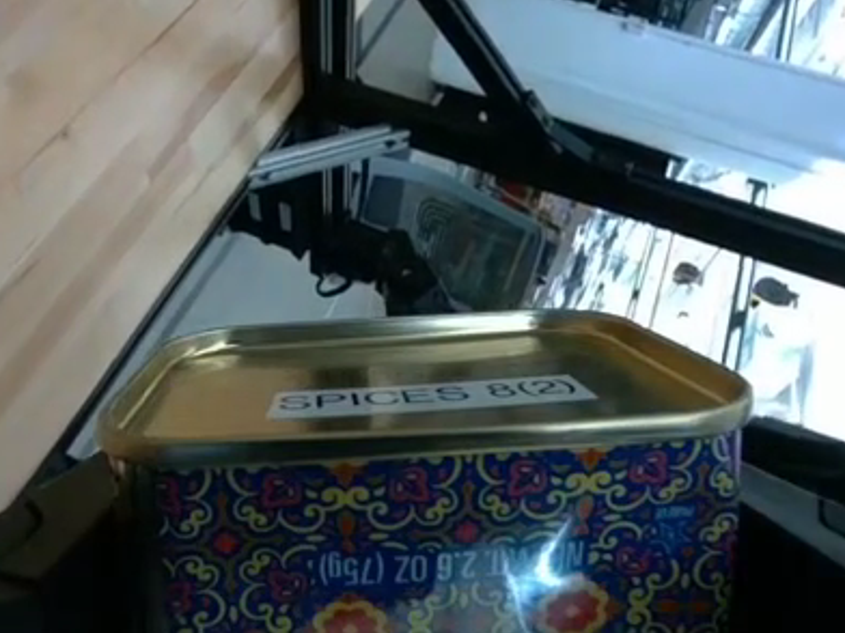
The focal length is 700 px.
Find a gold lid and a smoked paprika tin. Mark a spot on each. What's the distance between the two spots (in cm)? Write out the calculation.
Gold lid: at (533, 377), depth ~ 8.0 cm
Smoked paprika tin: at (432, 489), depth ~ 6.5 cm
Offset in the image plane ~ 1.6 cm
Depth offset = 8.0 - 6.5 = 1.5 cm
Total distance = sqrt(offset in the image plane**2 + depth offset**2) = sqrt(1.6**2 + 1.5**2) = 2.2 cm
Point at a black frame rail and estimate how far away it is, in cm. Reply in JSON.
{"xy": [514, 145], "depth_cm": 59.5}
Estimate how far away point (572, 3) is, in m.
4.20
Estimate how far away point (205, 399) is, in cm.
7.8
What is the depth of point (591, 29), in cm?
417.7
